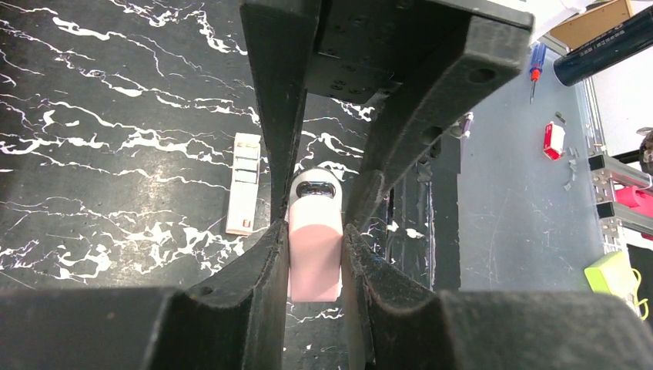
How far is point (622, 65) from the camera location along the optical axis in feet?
2.821

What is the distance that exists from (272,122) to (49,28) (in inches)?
14.56

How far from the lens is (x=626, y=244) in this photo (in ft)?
2.156

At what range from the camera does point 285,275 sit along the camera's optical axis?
118 millimetres

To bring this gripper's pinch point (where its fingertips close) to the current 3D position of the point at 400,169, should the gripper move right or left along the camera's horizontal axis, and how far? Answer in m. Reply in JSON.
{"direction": "right", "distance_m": 0.037}

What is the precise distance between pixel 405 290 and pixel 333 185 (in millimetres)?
92

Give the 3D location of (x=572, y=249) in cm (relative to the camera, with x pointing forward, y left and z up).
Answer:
(60.9, -46.7, -11.3)

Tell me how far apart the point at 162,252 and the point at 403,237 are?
0.301 meters

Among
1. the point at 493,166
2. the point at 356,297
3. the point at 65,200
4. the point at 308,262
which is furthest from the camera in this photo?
the point at 493,166

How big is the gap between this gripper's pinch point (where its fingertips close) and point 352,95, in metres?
0.075

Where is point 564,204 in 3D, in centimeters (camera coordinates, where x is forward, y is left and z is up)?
(63.7, -47.3, -3.2)

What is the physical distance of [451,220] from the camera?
0.503 m

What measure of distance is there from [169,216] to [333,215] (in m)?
0.268

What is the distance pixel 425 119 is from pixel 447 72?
0.023 meters

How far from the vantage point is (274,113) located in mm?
128

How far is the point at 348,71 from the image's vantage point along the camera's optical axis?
0.483 feet

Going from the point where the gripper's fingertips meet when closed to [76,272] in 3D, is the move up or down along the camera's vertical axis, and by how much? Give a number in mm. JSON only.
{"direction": "down", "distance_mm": 59}

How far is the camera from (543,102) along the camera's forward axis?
0.704 metres

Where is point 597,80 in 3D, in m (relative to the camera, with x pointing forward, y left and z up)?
(0.834, -0.704, 0.273)

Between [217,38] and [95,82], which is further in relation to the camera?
[217,38]

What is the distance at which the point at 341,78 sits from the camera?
0.514 ft

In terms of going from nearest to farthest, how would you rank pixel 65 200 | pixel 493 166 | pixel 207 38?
pixel 65 200 → pixel 207 38 → pixel 493 166

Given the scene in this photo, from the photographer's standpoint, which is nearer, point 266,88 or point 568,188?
point 266,88

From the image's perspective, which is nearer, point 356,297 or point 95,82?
point 356,297

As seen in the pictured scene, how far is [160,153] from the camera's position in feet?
1.173

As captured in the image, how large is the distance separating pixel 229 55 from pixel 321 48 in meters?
0.335

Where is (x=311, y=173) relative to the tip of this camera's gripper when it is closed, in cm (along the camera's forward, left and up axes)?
(1.6, 0.2, 2.5)
